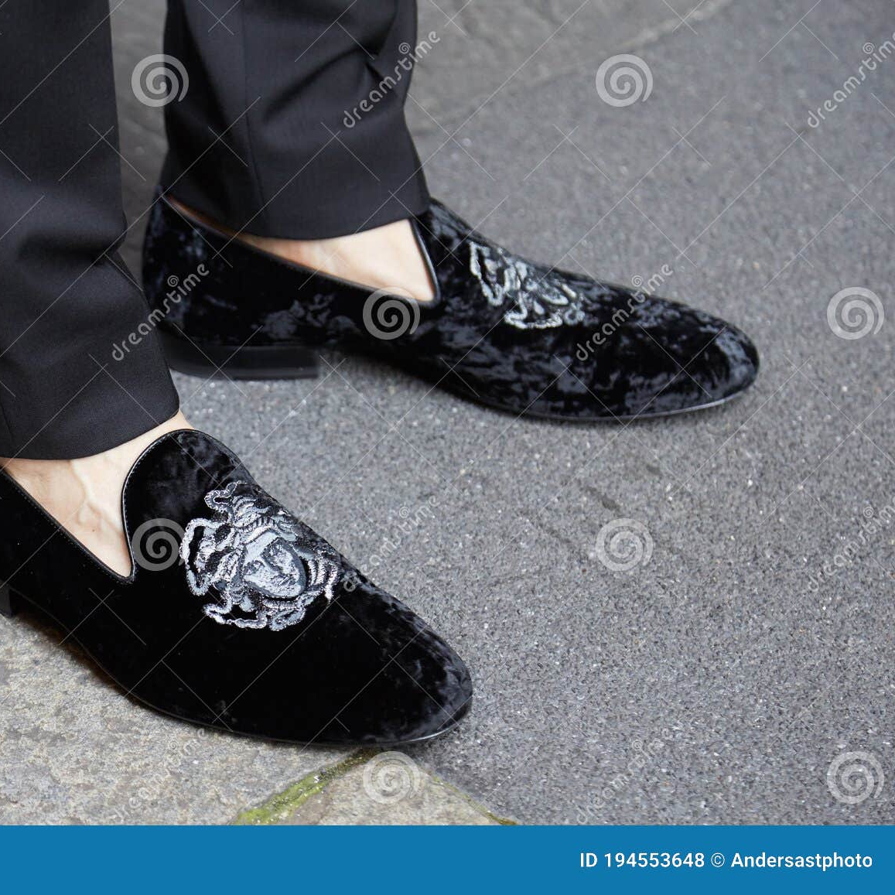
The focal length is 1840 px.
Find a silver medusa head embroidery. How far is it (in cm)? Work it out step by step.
Pixel: (255, 560)
Opposite edges: (193, 519), (329, 599)
Size in the image = √((329 − 193)² + (599 − 519)²) = 158 px
True size ≈ 6.4 cm
Depth = focal length × true size / size in the image = 1840 × 6.4 / 158 = 74.5 cm
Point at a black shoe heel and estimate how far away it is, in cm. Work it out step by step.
Pixel: (239, 359)
Opposite edges: (165, 353), (319, 367)
Size in the image = √((319 − 165)² + (367 − 353)²) = 155 px
True size ≈ 7.8 cm
Depth = focal length × true size / size in the image = 1840 × 7.8 / 155 = 92.6 cm
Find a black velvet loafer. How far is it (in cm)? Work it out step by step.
Pixel: (451, 332)
Opposite edges: (144, 278), (753, 367)
Size in the image = √((753 − 144)² + (367 − 278)²) = 615 px
True size ≈ 29.9 cm
Depth = focal length × true size / size in the image = 1840 × 29.9 / 615 = 89.5 cm
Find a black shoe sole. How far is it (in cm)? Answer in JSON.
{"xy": [15, 606], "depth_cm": 79.4}
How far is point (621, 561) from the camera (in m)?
0.829
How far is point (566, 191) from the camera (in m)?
1.083
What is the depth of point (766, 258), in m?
1.025
